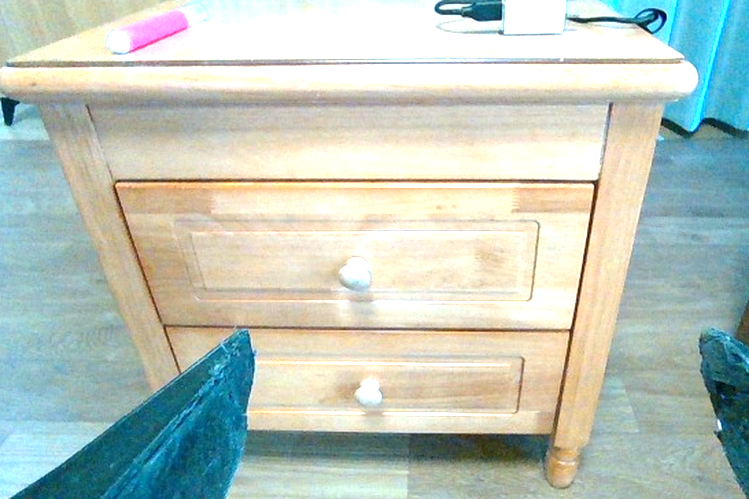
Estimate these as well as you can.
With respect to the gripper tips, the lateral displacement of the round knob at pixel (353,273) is 65 mm to the left.
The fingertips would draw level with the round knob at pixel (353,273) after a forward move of 280 mm.
